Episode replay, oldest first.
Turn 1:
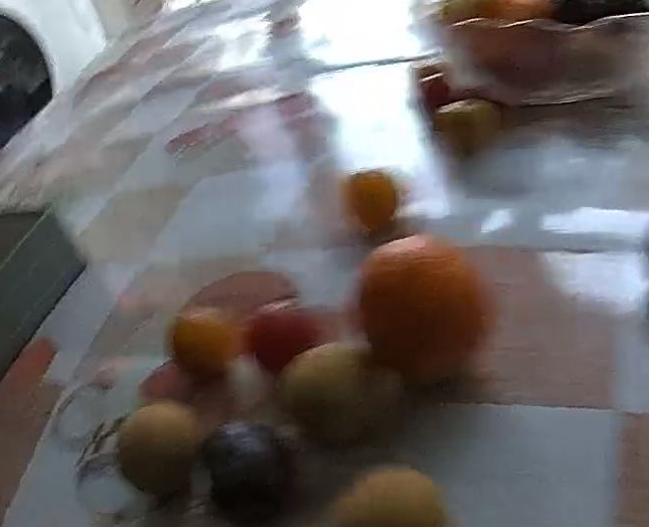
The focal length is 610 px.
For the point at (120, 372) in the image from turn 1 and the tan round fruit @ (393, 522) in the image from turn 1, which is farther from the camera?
the point at (120, 372) in the image from turn 1
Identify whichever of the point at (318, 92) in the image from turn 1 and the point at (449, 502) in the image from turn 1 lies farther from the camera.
the point at (318, 92) in the image from turn 1
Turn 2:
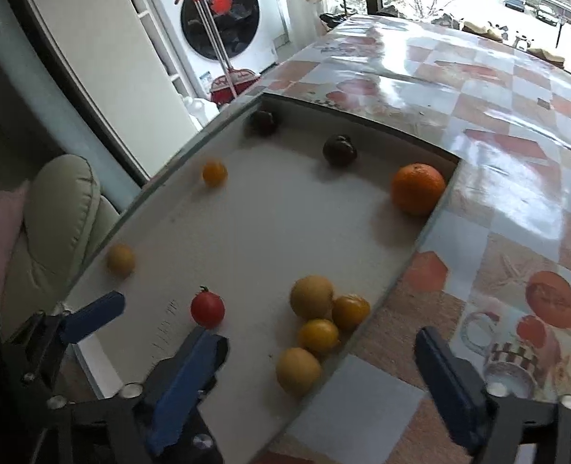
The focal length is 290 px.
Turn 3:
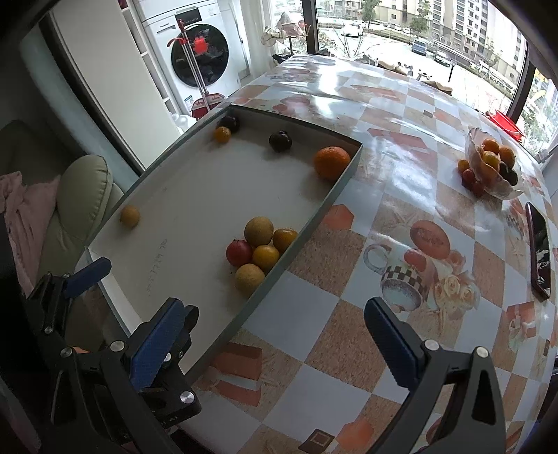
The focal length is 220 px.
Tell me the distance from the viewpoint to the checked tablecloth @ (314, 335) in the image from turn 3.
16.0cm
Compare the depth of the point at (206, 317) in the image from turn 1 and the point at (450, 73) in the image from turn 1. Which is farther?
the point at (450, 73) in the image from turn 1
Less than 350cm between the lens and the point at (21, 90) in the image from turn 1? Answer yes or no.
yes
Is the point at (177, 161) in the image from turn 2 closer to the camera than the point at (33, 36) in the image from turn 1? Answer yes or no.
yes
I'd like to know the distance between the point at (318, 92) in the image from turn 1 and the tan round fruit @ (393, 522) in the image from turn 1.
26.6cm
